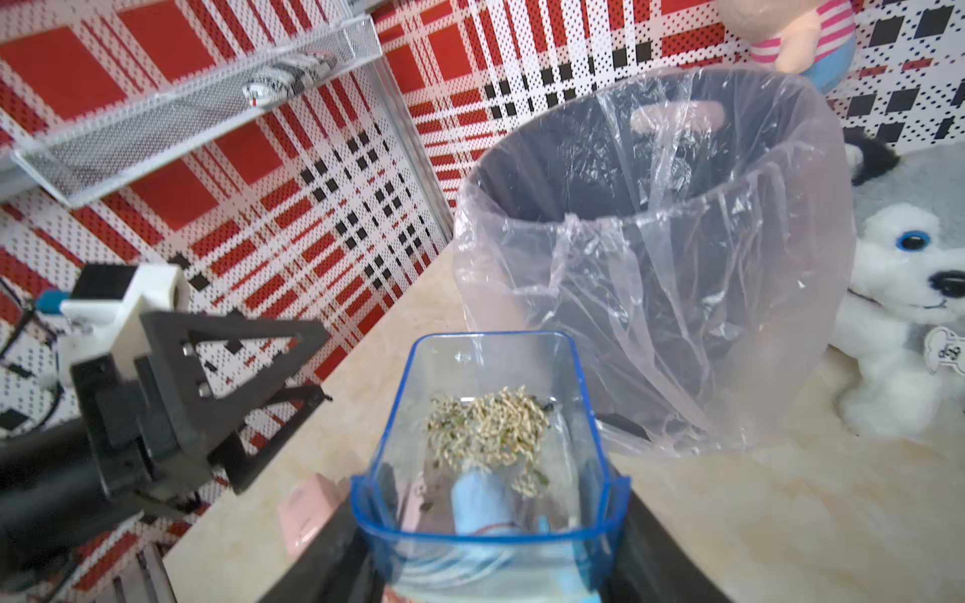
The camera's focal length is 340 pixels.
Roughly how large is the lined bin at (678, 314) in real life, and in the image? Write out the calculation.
Real size ≈ 31.4 cm
Opposite edges: (642, 74), (667, 450)
Size in pixels = √((667 − 642)² + (450 − 74)²) = 377 px
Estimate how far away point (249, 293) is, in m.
0.551
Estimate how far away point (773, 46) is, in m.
0.309
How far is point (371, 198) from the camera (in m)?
0.713
